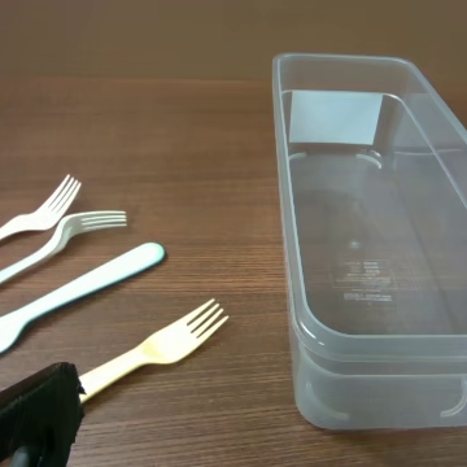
Between the white fork located at 39,221 and the image centre, which has the larger pixel x-coordinate, the centre or the object? -> the centre
To centre the white fork located at 39,221 by extending the frame, which side should I extend, right or left? -> left
